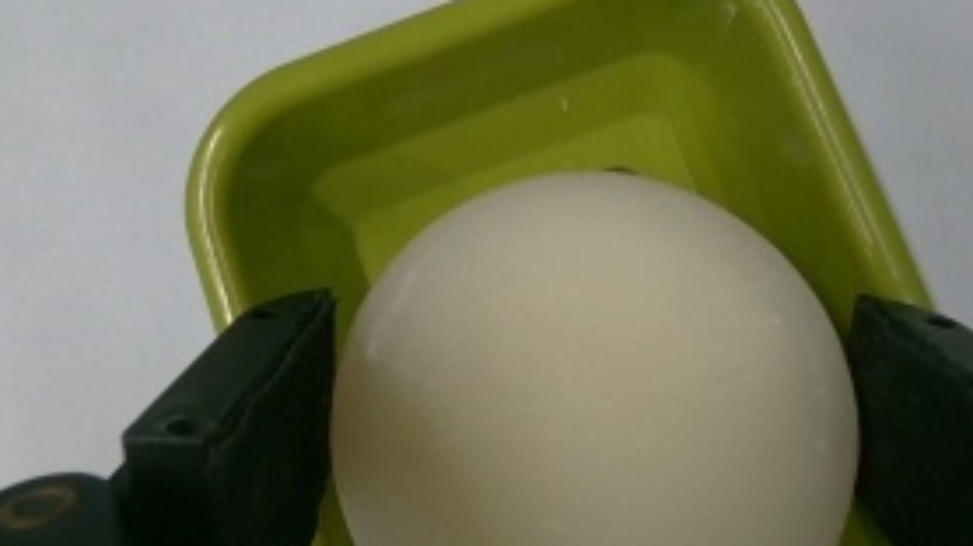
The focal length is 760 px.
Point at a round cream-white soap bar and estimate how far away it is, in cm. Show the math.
Position in the image: (593, 435)
Opposite edges: (334, 435), (855, 435)
Apparent size = 855 - 334 = 521 px
Real size ≈ 5.6 cm
Distance from the camera = focal length * real size / apparent size = 760 * 5.6 / 521 = 8.2 cm
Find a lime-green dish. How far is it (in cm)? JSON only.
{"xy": [631, 61], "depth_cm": 12.5}
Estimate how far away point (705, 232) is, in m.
0.08
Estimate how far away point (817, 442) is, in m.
0.08
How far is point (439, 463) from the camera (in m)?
0.08
